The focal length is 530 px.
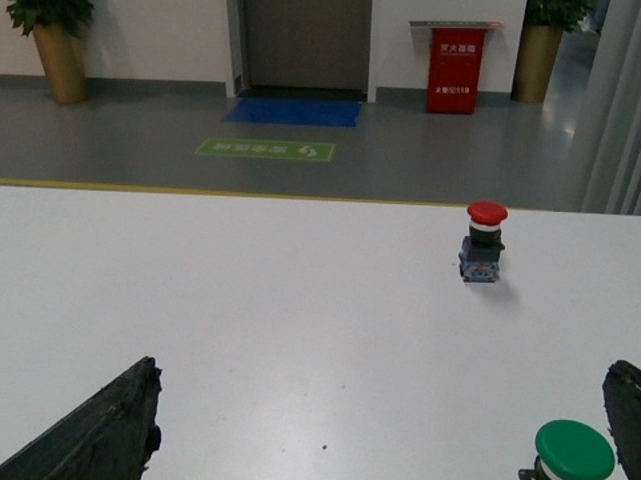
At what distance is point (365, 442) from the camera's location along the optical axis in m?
0.355

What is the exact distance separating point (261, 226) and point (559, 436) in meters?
0.432

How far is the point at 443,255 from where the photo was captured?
0.567 metres

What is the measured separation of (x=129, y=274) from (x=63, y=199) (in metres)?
0.227

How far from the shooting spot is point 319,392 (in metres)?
0.395

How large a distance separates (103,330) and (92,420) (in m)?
0.419

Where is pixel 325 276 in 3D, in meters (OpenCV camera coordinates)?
(0.005, 0.037, 0.534)

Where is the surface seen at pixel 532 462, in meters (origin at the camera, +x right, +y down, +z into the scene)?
(0.139, 0.145, 0.339)

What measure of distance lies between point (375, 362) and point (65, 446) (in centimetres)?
36.7

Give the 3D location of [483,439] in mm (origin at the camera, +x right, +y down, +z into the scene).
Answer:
(111, 136, 356)

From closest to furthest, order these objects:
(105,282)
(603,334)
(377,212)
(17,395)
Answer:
(17,395) → (603,334) → (105,282) → (377,212)

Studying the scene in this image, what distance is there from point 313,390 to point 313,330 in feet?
0.235

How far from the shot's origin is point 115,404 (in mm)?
82

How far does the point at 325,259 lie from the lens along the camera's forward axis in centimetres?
56.2

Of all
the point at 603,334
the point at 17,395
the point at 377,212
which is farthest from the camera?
the point at 377,212

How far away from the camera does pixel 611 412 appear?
3.79 inches

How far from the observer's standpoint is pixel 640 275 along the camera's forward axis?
532mm

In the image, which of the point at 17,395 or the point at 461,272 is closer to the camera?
the point at 17,395

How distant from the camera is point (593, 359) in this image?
42.5 centimetres

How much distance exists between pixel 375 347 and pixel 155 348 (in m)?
0.183

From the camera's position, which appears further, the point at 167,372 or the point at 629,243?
the point at 629,243

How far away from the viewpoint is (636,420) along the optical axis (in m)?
0.088

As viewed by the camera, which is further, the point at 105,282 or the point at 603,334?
the point at 105,282
